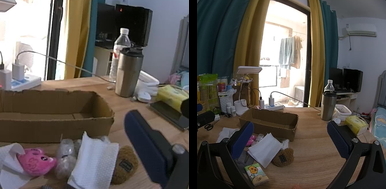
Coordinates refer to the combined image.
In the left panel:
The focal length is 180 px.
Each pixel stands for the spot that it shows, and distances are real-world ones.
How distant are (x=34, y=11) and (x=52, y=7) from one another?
470mm

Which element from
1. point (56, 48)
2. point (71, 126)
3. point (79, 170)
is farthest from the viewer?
point (56, 48)

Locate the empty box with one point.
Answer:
(52,116)

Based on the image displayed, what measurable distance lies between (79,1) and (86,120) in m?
0.970

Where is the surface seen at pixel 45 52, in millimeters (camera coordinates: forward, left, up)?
(1472, 420, 361)

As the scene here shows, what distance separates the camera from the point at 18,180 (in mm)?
258

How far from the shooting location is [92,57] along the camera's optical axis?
1.426m

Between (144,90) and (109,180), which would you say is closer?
(109,180)

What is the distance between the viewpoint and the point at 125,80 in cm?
60.9

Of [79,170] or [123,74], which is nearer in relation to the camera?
[79,170]

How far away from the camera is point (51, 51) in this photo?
4.707ft

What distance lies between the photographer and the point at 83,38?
1.257 meters

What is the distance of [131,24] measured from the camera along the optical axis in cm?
195.1

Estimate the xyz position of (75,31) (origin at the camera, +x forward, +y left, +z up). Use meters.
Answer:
(1.144, 0.122, 0.425)

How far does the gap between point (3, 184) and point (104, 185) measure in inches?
6.45

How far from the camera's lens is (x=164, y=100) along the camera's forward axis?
60.7cm

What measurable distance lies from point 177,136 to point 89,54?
3.453ft

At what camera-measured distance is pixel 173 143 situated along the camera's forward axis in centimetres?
42.7
